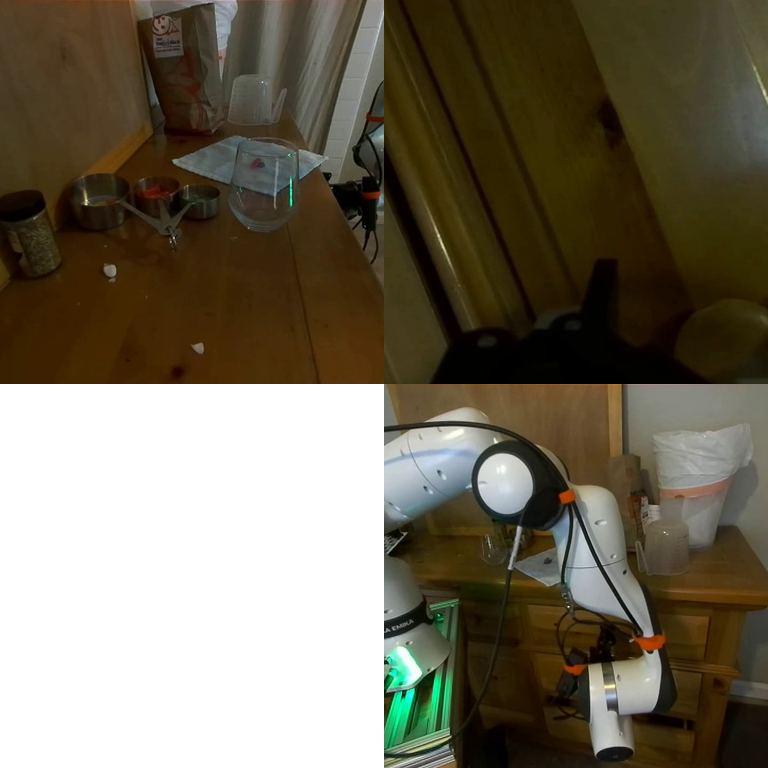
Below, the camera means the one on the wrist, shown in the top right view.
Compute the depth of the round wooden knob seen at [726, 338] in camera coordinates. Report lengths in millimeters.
Estimated at 180 millimeters.

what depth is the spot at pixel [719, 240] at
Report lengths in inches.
Somewhere near 7.4 inches.

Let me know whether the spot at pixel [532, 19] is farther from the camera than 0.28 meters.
No.

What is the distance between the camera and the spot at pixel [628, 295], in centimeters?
About 19.8 centimeters.

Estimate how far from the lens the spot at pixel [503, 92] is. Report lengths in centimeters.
21.2 centimeters or so.

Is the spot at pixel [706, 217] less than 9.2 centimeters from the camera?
No.

